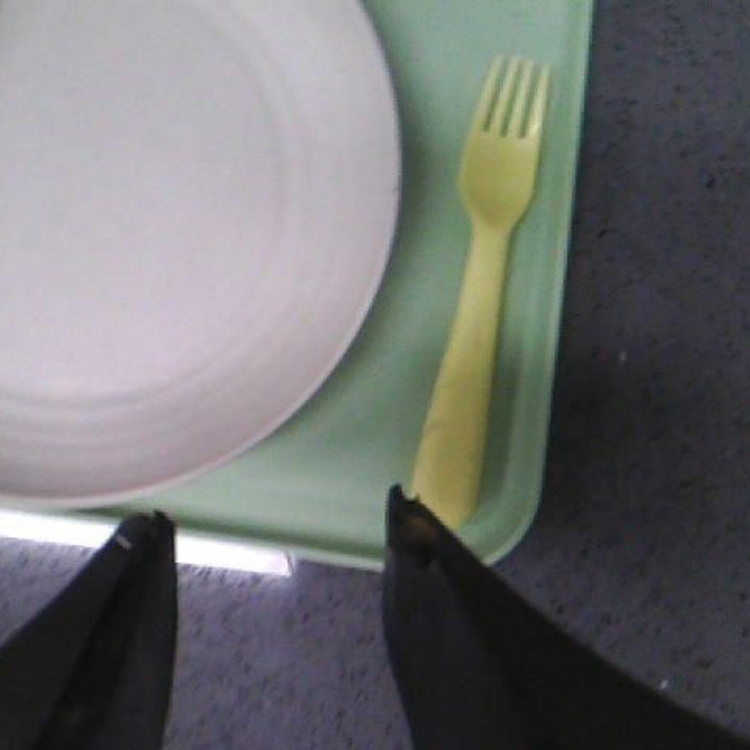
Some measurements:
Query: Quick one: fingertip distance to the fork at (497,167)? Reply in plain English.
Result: My estimate: 19.1 centimetres.
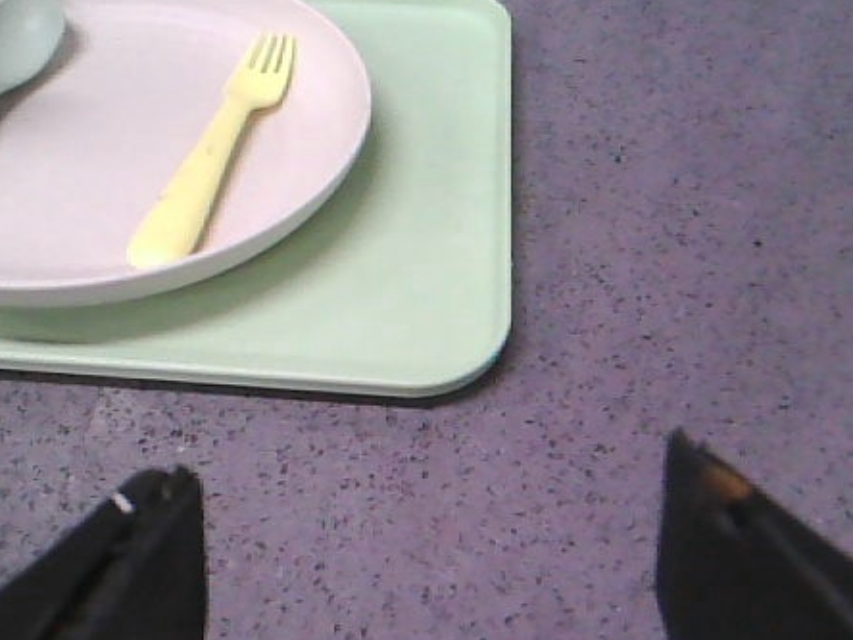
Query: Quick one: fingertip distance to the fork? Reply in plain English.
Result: My estimate: 26.0 centimetres.
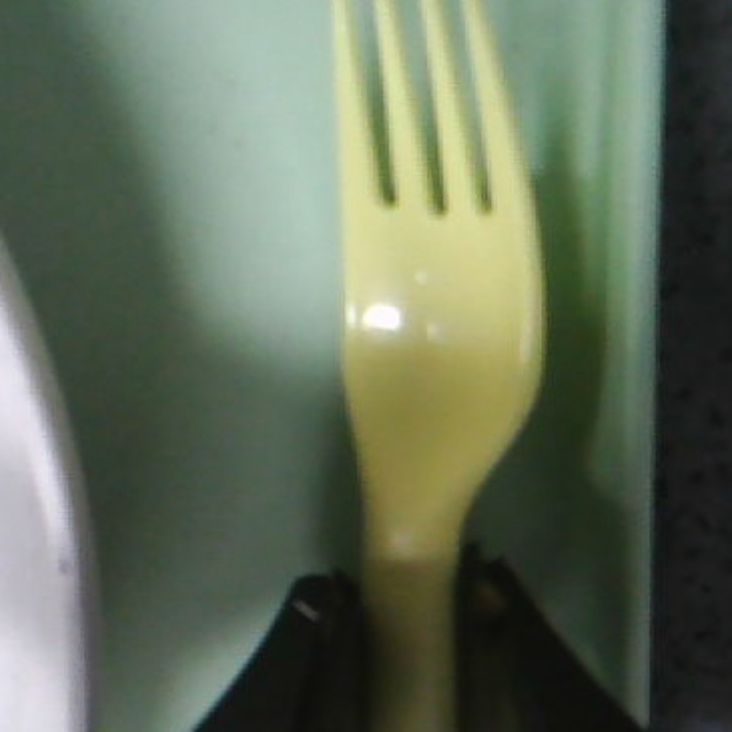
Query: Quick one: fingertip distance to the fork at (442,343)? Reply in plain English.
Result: My estimate: 3.8 centimetres.
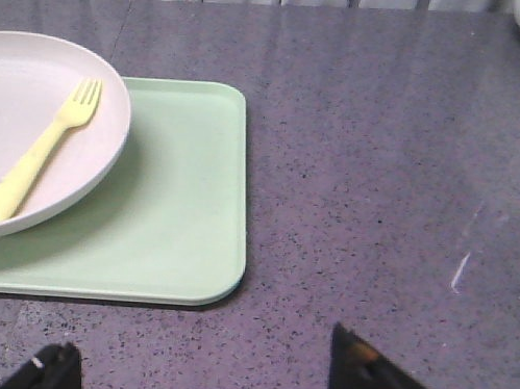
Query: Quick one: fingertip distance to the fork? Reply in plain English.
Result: My estimate: 28.9 centimetres.
